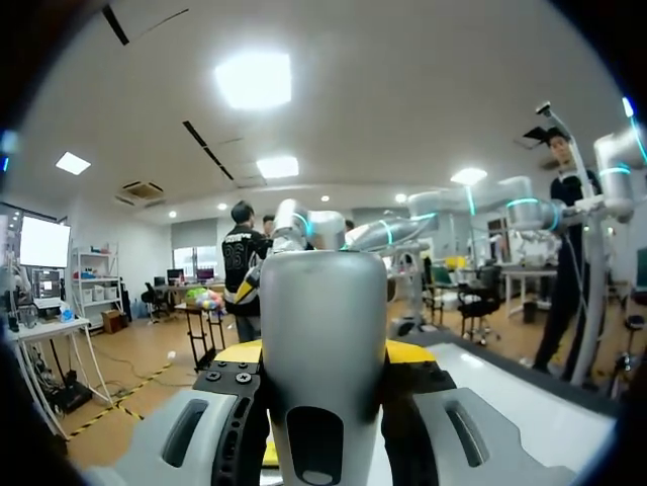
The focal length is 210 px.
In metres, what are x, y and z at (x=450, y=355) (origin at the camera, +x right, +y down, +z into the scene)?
(0.375, 0.325, 0.525)

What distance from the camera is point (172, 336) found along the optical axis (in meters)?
2.636

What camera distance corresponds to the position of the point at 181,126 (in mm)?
1614

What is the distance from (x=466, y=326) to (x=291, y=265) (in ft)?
10.325

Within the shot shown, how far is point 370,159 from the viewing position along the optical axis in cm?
315.3

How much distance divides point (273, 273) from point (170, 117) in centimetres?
248.7

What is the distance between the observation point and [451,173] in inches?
141.57

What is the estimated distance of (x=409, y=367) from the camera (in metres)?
0.073

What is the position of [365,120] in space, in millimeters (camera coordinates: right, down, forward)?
(431, -1511, 2153)

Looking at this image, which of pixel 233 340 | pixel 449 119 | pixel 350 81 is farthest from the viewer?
pixel 233 340

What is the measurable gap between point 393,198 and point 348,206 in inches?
44.35

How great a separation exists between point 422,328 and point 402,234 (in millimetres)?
1789

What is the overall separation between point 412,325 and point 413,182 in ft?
10.183

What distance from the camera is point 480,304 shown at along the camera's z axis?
1.997m

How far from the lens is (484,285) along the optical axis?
6.353ft

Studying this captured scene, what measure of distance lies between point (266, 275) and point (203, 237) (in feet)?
17.497

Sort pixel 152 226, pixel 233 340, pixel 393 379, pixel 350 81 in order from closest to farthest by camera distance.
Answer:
pixel 393 379, pixel 350 81, pixel 233 340, pixel 152 226

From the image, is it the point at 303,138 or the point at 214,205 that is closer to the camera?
the point at 303,138

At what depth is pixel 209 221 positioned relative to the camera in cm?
456.5

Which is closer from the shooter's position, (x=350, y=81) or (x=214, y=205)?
(x=350, y=81)

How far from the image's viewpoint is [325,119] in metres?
2.102

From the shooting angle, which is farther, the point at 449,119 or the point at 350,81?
the point at 449,119

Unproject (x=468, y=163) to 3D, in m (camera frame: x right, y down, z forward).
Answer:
(2.553, -1.585, 3.068)
